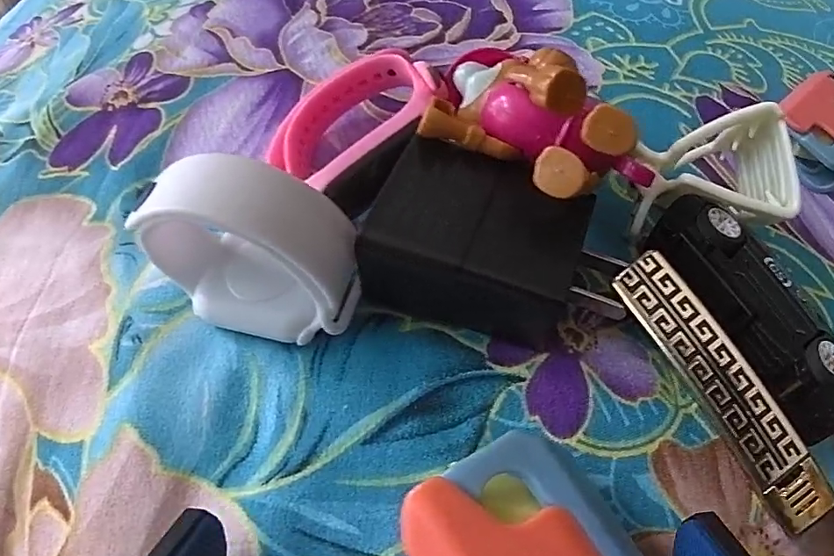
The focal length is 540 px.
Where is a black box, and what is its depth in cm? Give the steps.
Pixel: (462, 241)
Edge pixels: (369, 213), (576, 266)
Span in pixels = sqrt((576 - 369)**2 + (266 - 213)**2) = 214 px
True span ~ 5.0 cm
Distance = focal length * true span / span in pixels = 540 * 5.0 / 214 = 12.6 cm
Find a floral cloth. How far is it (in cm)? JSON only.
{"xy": [8, 404], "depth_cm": 12.8}
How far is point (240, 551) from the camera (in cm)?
11.6
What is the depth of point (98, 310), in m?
0.142
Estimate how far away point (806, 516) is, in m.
0.104
